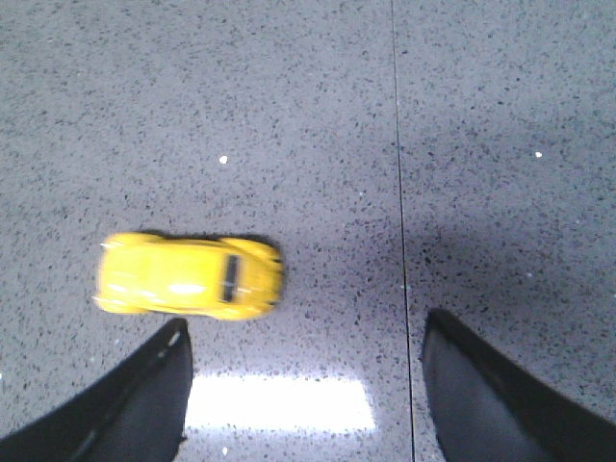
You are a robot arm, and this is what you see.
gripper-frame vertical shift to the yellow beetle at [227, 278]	Down by 5.0 cm.
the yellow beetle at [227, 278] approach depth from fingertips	13.3 cm.
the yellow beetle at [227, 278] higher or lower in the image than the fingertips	Higher.
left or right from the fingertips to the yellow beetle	Left.
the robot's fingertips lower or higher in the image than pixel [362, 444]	Higher.
